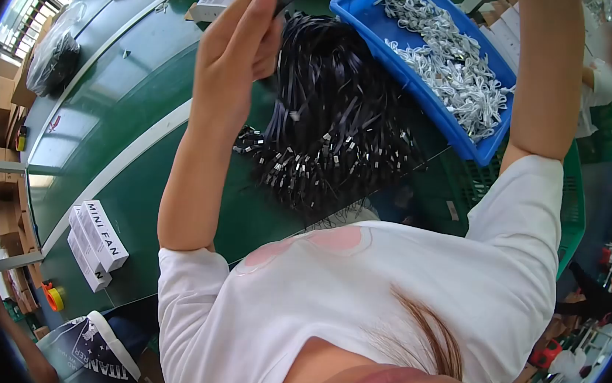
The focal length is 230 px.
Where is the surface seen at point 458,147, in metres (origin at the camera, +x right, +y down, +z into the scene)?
(0.297, -0.081, 0.364)

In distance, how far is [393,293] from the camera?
0.581 feet

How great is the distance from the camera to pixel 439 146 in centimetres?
39.6

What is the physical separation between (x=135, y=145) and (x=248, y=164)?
0.304m

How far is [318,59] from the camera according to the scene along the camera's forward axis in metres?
0.370

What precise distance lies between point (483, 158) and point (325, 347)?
40.3 cm

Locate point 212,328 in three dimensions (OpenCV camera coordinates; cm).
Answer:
(-9.8, 14.5, 19.2)

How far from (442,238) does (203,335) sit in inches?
10.65

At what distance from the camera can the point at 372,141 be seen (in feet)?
1.211

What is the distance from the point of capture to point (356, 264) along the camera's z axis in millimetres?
207

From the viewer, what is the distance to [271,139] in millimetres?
390

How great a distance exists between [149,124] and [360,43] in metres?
0.491

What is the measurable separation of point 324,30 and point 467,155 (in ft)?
1.143

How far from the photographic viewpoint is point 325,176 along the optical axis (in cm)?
35.7

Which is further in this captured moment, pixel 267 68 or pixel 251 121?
pixel 251 121

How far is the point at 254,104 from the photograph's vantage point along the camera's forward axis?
0.397m

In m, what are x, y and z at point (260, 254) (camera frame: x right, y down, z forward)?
(-0.054, 0.075, 0.260)

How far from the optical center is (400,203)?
3.623ft

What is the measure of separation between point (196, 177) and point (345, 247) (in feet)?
0.533
